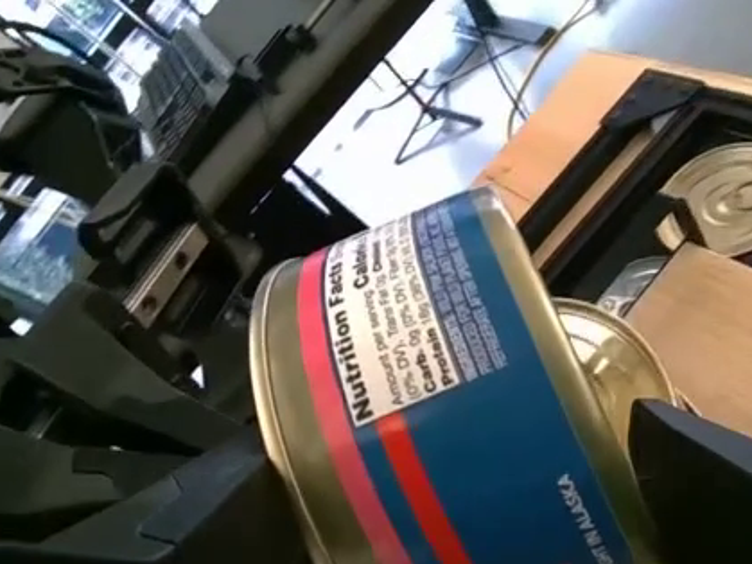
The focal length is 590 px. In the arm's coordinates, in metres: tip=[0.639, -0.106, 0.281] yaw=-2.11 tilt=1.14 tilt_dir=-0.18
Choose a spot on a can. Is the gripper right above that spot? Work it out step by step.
Can: at (740, 185)
Spot straight below the gripper: (479, 423)
Gap right in the picture ≈ 0.064 m
Gap up in the picture ≈ 0.239 m
Picture right, in the arm's axes = (cos(yaw), sin(yaw)) = (cos(-2.11), sin(-2.11)) = (-0.513, -0.858)
Picture up, in the arm's axes = (-sin(yaw), cos(yaw)) = (0.858, -0.513)
Move = gap right * picture right + gap up * picture up = 0.064 * (-0.513, -0.858) + 0.239 * (0.858, -0.513) = (0.172, -0.178) m
New position = tip + move = (0.639, -0.106) + (0.172, -0.178) = (0.811, -0.284) m
Distance to move = sqrt(0.172^2 + (-0.178)^2) = 0.248 m
Lined up (within 0.02 m)? 0.248 >= 0.02, so no
